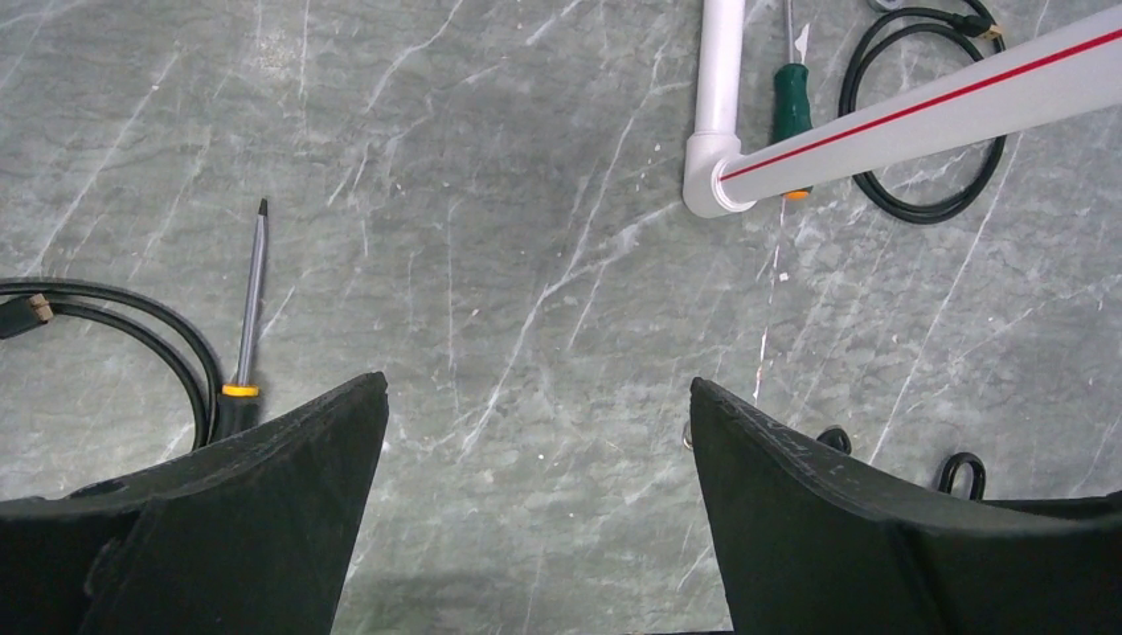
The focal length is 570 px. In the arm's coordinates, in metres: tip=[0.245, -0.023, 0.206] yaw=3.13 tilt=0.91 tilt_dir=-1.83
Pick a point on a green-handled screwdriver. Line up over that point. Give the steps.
Green-handled screwdriver: at (793, 102)
Where the gripper would land: (450, 346)
Error right in the picture ≈ 0.217 m
Error up in the picture ≈ 0.160 m
Picture right, in the arm's axes = (cos(yaw), sin(yaw)) = (cos(3.13), sin(3.13)) = (-1.000, 0.012)
Picture up, in the arm's axes = (-sin(yaw), cos(yaw)) = (-0.012, -1.000)
Move = error right · picture right + error up · picture up = 0.217 · (-1.000, 0.012) + 0.160 · (-0.012, -1.000) = (-0.219, -0.157) m
Goal = tip + move = (0.245, -0.023) + (-0.219, -0.157) = (0.026, -0.180) m
Length of the move = √((-0.219)² + (-0.157)²) = 0.269 m
Lined up before the move (within 0.02 m)? 0.269 ≥ 0.02, so no
